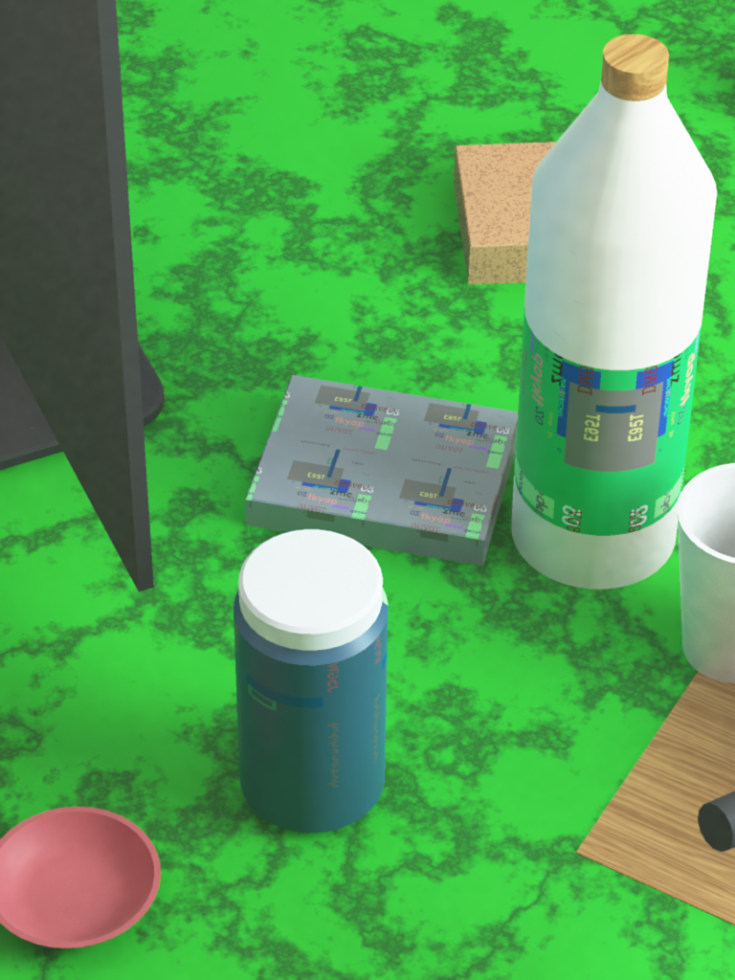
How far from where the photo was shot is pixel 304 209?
173.5cm

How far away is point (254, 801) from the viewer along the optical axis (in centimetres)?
139.4

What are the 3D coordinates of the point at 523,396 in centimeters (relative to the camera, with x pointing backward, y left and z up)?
(-146.4, -7.9, 4.7)

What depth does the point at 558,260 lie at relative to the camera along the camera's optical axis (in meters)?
1.374

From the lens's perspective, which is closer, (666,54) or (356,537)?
(666,54)

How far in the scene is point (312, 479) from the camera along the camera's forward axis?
1.540 meters

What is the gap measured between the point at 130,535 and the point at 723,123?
58.5cm

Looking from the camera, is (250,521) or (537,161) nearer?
(250,521)

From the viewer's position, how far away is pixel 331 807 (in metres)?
1.378

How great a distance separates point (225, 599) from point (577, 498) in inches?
7.55

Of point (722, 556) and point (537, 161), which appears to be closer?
point (722, 556)

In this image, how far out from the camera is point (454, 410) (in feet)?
5.183

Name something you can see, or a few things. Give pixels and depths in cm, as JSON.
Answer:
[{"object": "box", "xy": [385, 469], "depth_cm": 154.6}, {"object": "bowl", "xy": [76, 877], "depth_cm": 137.2}]

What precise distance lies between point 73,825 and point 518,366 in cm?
40.9

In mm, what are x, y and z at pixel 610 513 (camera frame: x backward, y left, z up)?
(-1474, -124, -12)

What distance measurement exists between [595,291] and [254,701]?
25.2 centimetres

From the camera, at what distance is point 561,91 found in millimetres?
1819

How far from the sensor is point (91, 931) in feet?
4.428
